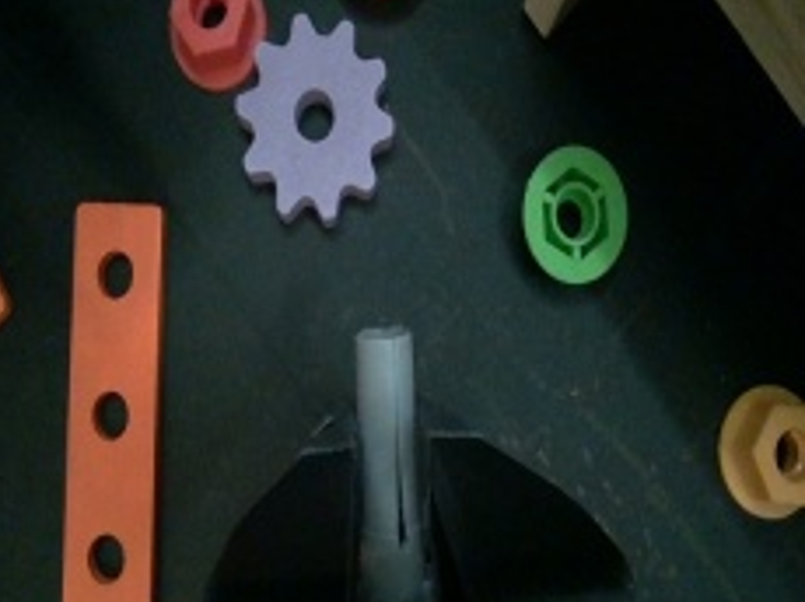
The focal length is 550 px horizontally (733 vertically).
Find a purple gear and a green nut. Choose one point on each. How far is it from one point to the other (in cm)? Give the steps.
Purple gear: at (323, 120), depth ≈ 20.5 cm
Green nut: at (575, 211), depth ≈ 19.4 cm
Gap in the image plane ≈ 9.4 cm
Depth gap = 20.5 − 19.4 = 1.1 cm
Distance = √(gap in the image plane² + depth gap²) = √(9.4² + 1.1²) = 9.5 cm
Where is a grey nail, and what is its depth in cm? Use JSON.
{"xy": [383, 442], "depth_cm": 11.9}
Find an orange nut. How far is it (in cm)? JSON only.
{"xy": [768, 442], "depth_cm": 18.1}
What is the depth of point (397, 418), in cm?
11.9
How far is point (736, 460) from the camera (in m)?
0.188
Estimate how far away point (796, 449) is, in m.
0.185
